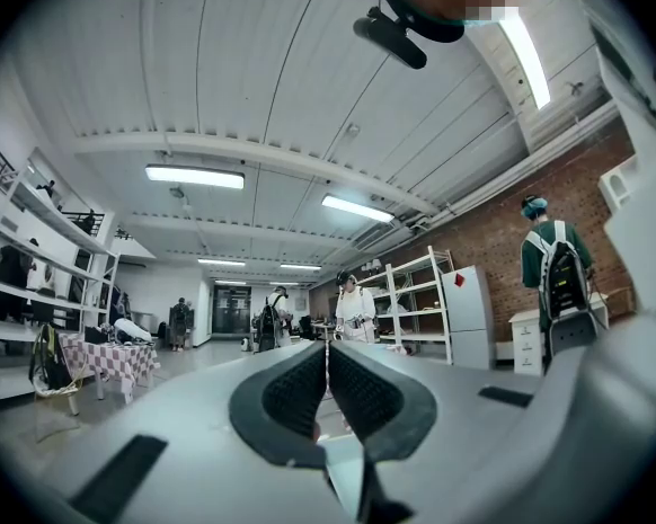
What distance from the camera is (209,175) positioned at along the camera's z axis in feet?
4.90

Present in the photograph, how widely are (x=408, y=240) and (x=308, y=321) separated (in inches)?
170.47

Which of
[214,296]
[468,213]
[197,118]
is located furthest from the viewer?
[214,296]

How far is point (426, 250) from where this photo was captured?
3341 millimetres

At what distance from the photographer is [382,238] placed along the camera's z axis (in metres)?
3.68

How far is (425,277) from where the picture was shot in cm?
336.1

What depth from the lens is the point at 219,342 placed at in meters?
5.06

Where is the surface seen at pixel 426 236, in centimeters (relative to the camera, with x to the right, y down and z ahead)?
(212.3, -54.3, 335.0)

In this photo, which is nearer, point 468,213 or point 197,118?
point 197,118

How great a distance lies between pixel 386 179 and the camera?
2.35 m

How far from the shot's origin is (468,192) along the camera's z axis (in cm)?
256.4

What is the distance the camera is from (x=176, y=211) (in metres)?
2.50

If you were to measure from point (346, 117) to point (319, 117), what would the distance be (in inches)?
11.02

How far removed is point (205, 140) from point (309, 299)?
5.65 meters

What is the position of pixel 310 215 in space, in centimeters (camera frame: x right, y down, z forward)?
(-33.5, -89.2, 318.5)

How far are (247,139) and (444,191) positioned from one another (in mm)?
3187

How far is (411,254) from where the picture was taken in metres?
3.67

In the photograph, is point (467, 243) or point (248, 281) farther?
point (248, 281)

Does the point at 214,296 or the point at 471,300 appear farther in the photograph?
the point at 214,296

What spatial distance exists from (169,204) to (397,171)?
3880 mm

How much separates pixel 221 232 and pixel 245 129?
7.925 feet

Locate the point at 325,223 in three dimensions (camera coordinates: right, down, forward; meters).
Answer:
(-0.058, -0.812, 3.530)

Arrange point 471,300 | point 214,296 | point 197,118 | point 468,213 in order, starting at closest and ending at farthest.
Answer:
point 197,118 → point 471,300 → point 468,213 → point 214,296
